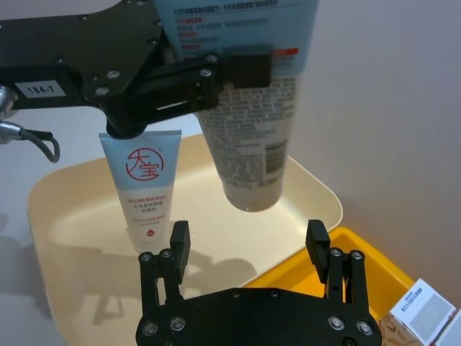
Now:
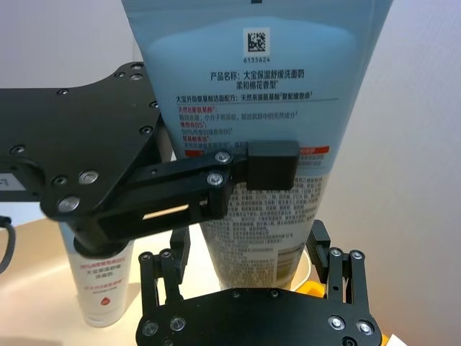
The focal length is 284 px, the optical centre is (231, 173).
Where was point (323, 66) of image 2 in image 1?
out of view
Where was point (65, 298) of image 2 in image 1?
[118, 229]
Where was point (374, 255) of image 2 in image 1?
[410, 205]
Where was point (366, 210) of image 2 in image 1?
[406, 159]
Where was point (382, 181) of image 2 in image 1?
[427, 128]
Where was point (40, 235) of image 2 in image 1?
[94, 174]
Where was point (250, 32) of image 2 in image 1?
out of view
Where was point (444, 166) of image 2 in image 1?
out of view
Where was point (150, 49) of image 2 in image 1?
out of view
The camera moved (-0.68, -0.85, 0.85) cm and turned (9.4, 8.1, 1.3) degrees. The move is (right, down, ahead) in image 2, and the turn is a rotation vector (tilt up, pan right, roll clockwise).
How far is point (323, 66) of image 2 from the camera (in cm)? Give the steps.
Match in image 1: out of view, so can't triangulate
Estimated depth ≈ 8.4 cm
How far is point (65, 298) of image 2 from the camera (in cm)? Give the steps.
Match in image 1: (118, 229)
Lens distortion: small
With the camera's turn undone = (118, 229) rotated by (-9.4, -8.1, -1.3) degrees = (63, 289)
Shift in y = 289 - 298 = -9 px, too small to triangulate
Estimated depth ≈ 34.6 cm
